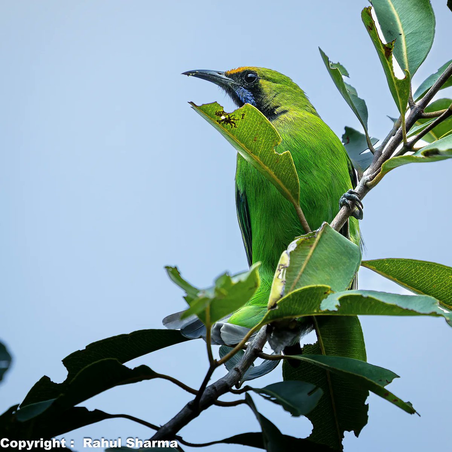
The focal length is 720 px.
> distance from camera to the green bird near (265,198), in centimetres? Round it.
24 cm
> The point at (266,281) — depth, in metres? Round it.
0.24 m
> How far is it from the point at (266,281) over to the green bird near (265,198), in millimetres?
28 mm
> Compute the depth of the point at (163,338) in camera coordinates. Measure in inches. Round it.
6 in
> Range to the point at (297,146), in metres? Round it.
0.24 m
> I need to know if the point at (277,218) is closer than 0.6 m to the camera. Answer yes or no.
yes
